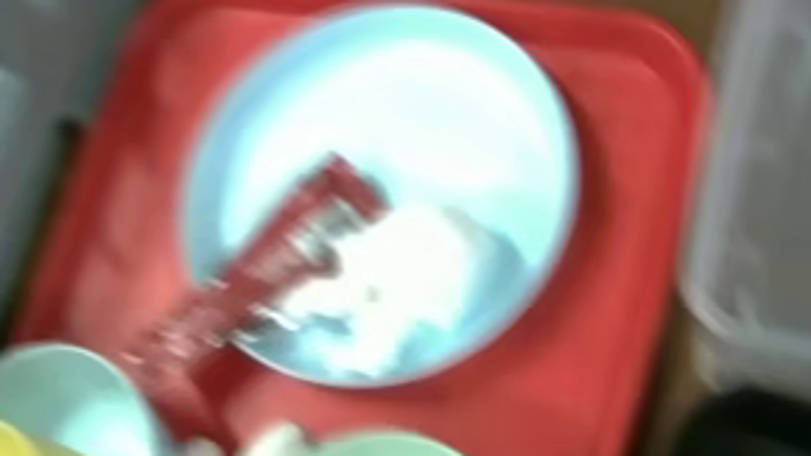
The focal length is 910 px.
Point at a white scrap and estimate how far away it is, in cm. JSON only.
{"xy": [415, 281], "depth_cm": 41.2}
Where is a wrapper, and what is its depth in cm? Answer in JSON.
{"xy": [264, 281], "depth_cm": 41.1}
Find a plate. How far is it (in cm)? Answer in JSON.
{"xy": [429, 96], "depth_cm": 43.0}
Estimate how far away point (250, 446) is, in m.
0.42
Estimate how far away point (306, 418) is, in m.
0.42
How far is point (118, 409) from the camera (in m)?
0.42
